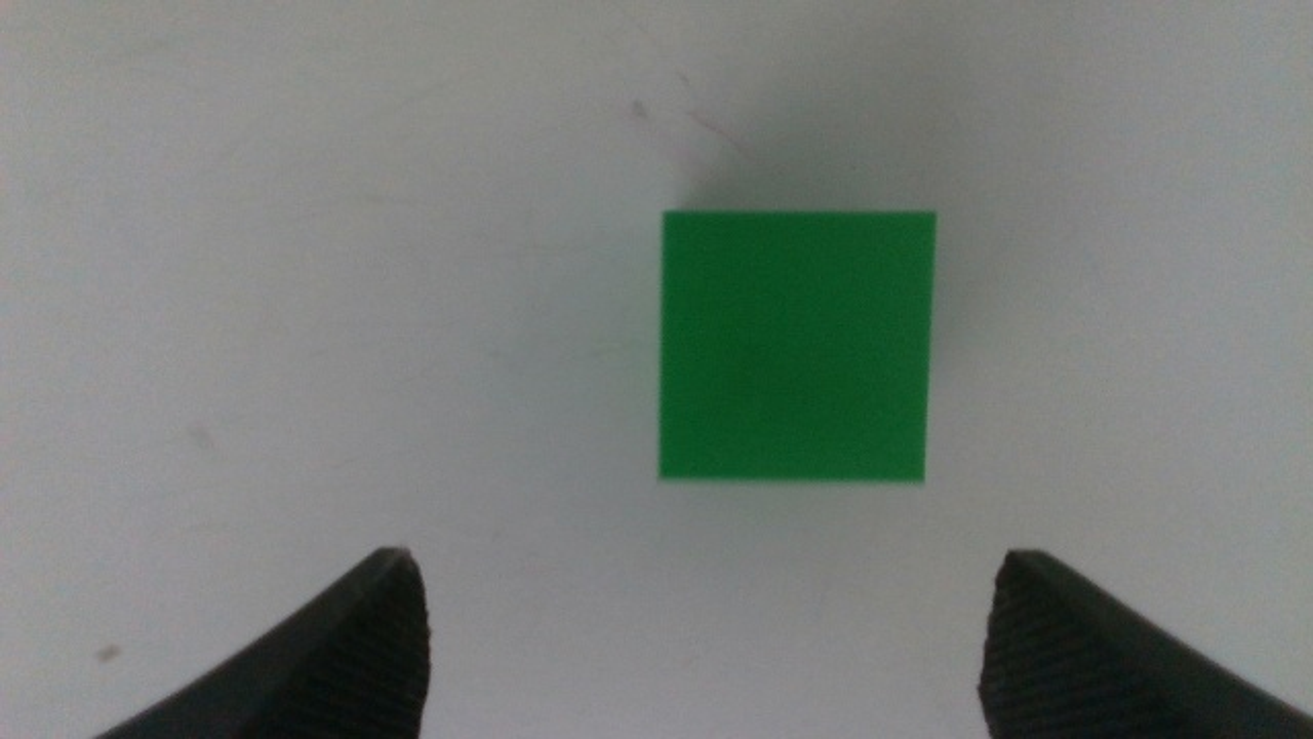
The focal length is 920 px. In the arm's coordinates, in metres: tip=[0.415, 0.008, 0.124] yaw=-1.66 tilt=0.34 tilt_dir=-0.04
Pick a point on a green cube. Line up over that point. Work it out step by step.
Green cube: at (794, 288)
Spot straight below the gripper: (689, 505)
Gap right in the picture ~ 0.018 m
Gap up in the picture ~ 0.047 m
Picture right, in the arm's axes = (cos(yaw), sin(yaw)) = (cos(-1.66), sin(-1.66)) = (-0.089, -0.996)
Picture up, in the arm's axes = (-sin(yaw), cos(yaw)) = (0.996, -0.089)
Move = gap right * picture right + gap up * picture up = 0.018 * (-0.089, -0.996) + 0.047 * (0.996, -0.089) = (0.045, -0.022) m
Target = tip + move = (0.415, 0.008) + (0.045, -0.022) = (0.460, -0.014) m
Distance to move = sqrt(0.045**2 + (-0.022)**2) = 0.050 m
Lined up before moving (within 0.02 m)? 0.050 >= 0.02, so no
